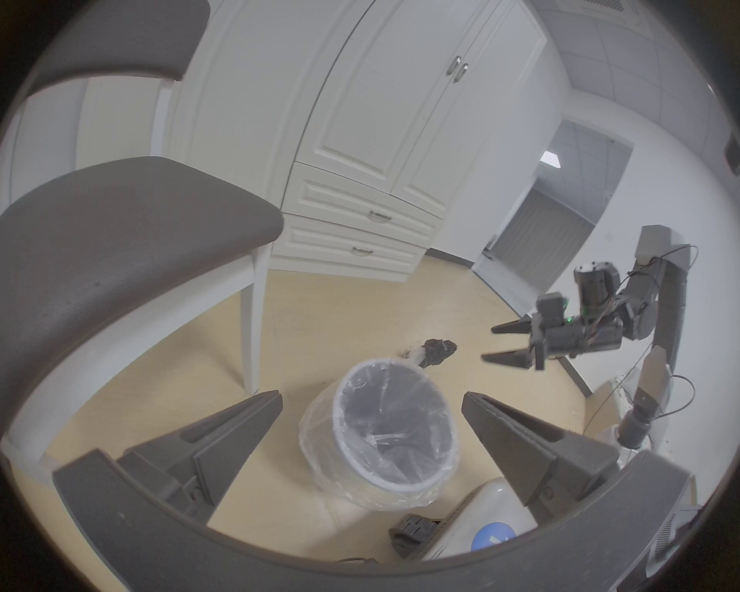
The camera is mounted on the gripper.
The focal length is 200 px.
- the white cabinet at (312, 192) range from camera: 640 mm
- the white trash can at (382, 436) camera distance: 363 mm
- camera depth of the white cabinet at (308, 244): 784 mm
